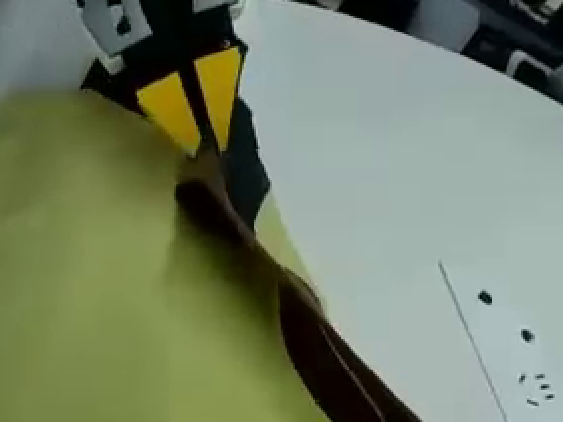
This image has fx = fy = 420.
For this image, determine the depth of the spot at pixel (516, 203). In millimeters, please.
It's 303 millimeters away.
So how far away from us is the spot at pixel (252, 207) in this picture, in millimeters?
It's roughly 215 millimeters from the lens.
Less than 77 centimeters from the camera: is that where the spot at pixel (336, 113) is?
yes
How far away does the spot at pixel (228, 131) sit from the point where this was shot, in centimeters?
19.7 centimeters from the camera.
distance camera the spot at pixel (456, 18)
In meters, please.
I'd estimate 1.760 meters.
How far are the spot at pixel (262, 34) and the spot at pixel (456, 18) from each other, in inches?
About 68.6 inches, straight-line.
